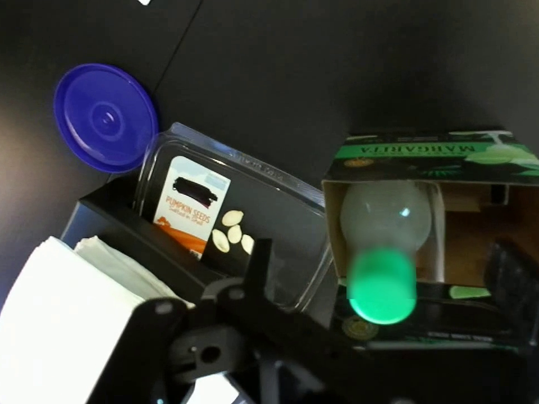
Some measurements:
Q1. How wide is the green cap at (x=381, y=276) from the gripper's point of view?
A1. 2.7 centimeters

